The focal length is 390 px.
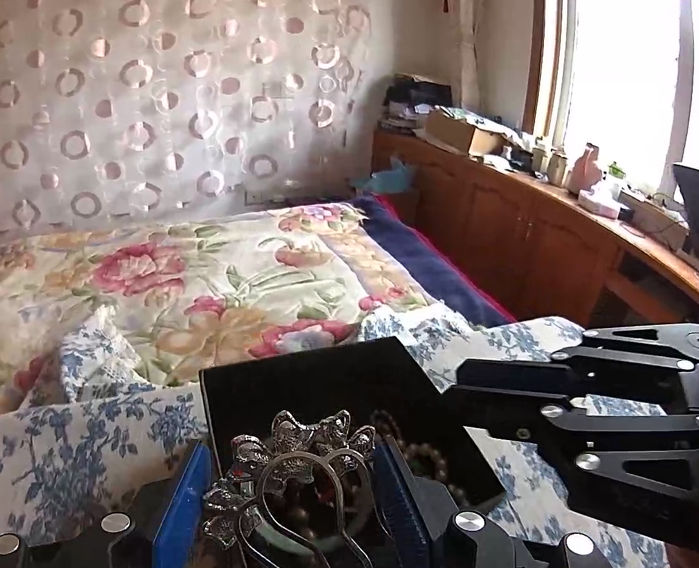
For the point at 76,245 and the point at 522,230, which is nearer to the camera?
the point at 76,245

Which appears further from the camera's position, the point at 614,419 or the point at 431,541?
the point at 614,419

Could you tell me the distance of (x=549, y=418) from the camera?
116mm

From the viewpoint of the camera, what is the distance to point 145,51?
1.418 meters

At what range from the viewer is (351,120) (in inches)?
82.01

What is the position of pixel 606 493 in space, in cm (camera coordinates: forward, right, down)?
(8.0, 7.6, 5.3)

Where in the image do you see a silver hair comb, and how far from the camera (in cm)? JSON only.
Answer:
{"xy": [294, 457], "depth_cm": 10.6}

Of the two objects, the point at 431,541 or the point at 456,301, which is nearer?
the point at 431,541

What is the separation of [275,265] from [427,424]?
0.876m

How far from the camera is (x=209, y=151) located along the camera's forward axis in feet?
5.996

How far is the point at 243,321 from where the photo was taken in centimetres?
79.0

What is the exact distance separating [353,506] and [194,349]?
59.3 centimetres

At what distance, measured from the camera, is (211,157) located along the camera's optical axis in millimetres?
1845

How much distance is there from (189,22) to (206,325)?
158.9 cm

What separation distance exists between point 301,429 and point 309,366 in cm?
11.5

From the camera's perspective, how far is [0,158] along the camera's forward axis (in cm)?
124.8

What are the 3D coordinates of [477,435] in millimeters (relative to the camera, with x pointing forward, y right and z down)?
(260, 97, 106)

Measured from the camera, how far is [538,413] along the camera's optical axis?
0.123 m
